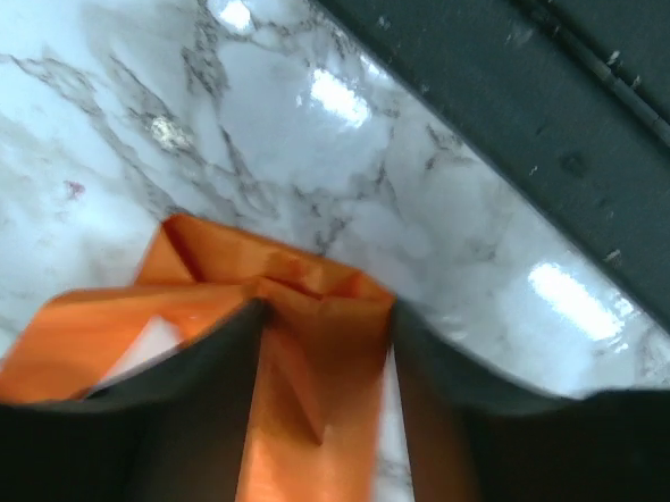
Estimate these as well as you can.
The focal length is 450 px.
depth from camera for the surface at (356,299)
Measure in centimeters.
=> about 14.5 centimeters
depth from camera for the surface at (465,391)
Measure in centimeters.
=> about 7.5 centimeters
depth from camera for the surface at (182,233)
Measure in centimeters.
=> about 16.0 centimeters
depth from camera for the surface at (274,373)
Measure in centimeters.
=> about 14.6 centimeters
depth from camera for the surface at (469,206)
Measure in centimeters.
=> about 13.3 centimeters
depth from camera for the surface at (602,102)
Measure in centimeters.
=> about 11.5 centimeters
